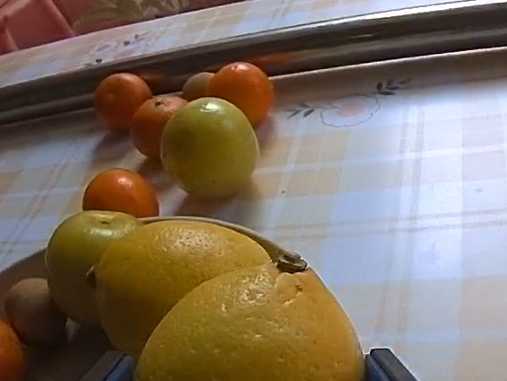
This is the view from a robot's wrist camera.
Query: Would the green fruit @ (206, 145) need a longer hook than the yellow lemon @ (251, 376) to pull it in to the camera?
Result: Yes.
Query: Is `depth(the yellow lemon) - depth(the green fruit @ (206, 145))` negative or positive?
Result: Negative.
